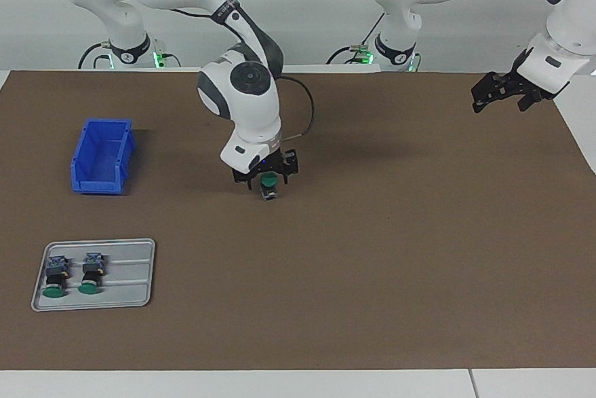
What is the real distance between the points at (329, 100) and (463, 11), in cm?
107.9
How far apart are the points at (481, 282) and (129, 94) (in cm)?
99.6
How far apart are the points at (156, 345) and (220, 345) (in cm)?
12.1
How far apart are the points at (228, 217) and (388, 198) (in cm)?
38.3
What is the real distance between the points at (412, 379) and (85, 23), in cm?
177.2
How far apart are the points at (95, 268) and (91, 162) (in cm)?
28.4
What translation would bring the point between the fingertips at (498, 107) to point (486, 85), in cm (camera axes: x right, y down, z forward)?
-6.6, -3.0, -8.0
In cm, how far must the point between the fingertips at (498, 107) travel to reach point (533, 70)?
21.0
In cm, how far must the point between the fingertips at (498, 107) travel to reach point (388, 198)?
31.5
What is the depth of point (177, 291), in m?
0.863
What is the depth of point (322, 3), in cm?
178.1
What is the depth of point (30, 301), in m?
0.843
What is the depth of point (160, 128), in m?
1.110
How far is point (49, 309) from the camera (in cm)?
84.0
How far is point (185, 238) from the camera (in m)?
0.932
